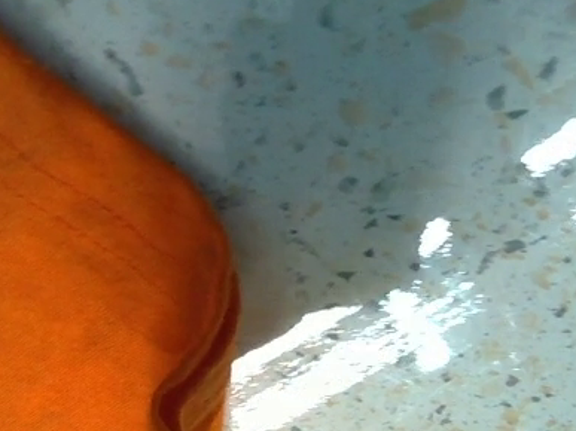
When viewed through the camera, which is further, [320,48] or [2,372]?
[2,372]

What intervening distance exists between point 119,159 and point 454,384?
0.072 metres

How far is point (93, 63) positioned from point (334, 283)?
2.07 inches

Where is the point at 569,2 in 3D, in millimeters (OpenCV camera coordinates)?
(36, -27, 77)

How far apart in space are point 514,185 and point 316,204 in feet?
0.098

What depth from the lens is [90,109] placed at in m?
0.091

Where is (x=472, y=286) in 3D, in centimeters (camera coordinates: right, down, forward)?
(3.1, 1.2, 9.8)

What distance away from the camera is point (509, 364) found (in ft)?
0.339

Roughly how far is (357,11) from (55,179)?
0.054 metres

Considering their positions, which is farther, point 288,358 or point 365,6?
point 288,358

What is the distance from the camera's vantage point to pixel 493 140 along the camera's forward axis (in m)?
0.086

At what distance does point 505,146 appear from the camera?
0.086 meters

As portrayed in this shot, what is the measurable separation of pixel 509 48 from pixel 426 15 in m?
0.012

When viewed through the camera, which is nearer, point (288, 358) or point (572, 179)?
point (572, 179)

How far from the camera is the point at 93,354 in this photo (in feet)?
0.360

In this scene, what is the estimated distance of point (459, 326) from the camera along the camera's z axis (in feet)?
0.333

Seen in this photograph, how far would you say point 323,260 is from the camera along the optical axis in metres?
0.099

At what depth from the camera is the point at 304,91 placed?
8.7cm

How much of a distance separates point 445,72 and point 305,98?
20mm

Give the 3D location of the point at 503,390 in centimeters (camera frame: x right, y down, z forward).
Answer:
(4.0, 3.2, 10.6)

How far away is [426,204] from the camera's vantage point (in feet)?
0.302
